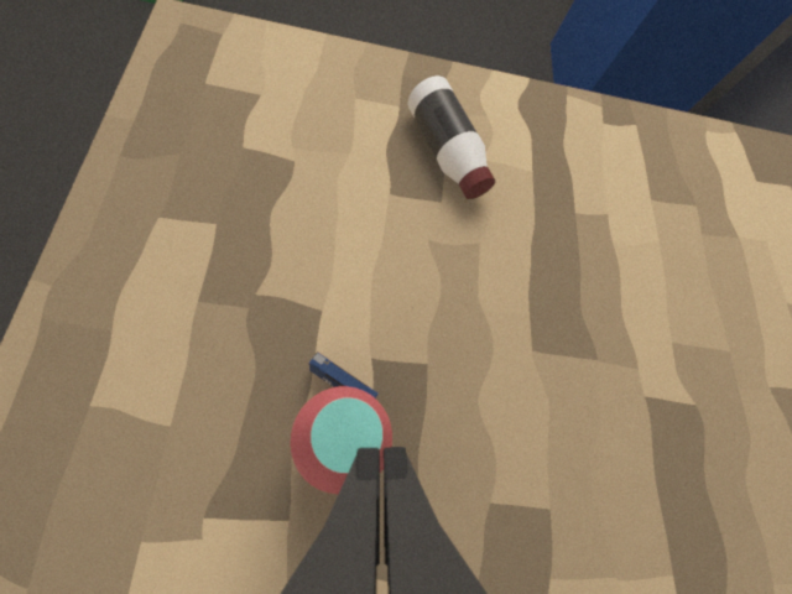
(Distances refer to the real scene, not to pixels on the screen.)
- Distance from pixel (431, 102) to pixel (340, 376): 25.9 cm
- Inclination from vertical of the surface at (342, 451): 90 degrees
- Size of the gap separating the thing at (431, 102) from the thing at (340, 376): 19.1 cm
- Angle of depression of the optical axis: 67 degrees
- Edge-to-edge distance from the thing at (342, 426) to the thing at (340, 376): 0.5 cm
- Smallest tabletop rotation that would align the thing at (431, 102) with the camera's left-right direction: 66 degrees
